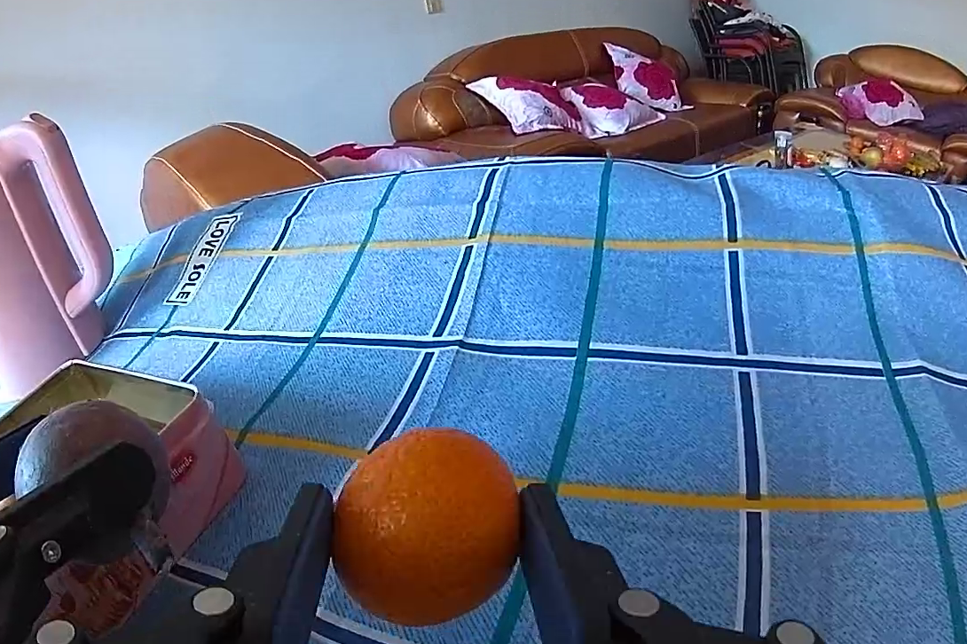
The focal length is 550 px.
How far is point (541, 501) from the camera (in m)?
0.104
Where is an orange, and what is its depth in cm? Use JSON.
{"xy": [426, 512], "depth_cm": 10.2}
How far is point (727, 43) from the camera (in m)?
2.765
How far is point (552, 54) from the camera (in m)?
2.448
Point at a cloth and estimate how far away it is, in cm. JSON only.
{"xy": [668, 340], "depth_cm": 23.9}
